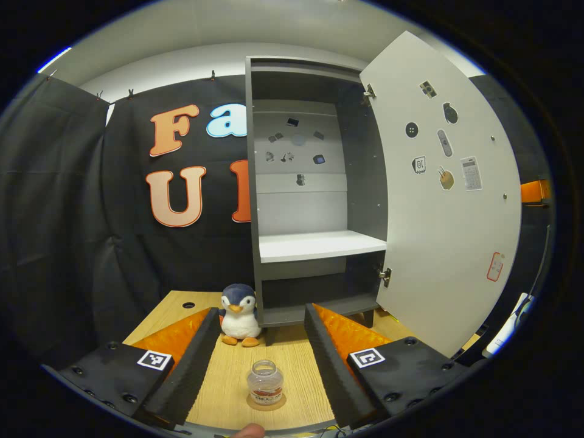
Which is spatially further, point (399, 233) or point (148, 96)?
point (148, 96)

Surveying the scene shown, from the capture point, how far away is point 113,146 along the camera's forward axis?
0.68 meters

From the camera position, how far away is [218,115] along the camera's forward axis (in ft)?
2.72

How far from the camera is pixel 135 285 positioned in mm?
751

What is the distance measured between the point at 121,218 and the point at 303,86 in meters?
1.10

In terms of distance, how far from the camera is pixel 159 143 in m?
0.77

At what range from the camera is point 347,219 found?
76.7cm

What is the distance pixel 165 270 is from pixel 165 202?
40.1 centimetres

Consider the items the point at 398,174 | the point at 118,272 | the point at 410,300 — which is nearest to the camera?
the point at 410,300

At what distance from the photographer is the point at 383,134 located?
18.12 inches

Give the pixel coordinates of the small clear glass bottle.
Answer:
[265, 382]

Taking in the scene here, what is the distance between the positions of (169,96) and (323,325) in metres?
1.33

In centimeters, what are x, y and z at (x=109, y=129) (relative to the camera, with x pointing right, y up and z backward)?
(-105.2, 64.8, -65.0)

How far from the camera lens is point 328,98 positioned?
66.4 cm

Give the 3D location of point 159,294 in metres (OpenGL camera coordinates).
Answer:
(-0.720, -0.489, -0.825)

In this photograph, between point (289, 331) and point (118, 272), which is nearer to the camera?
point (289, 331)

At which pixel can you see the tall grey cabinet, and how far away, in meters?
[253,182], 0.405 meters

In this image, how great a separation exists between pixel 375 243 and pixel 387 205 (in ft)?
0.41

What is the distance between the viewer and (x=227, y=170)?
84.0 centimetres
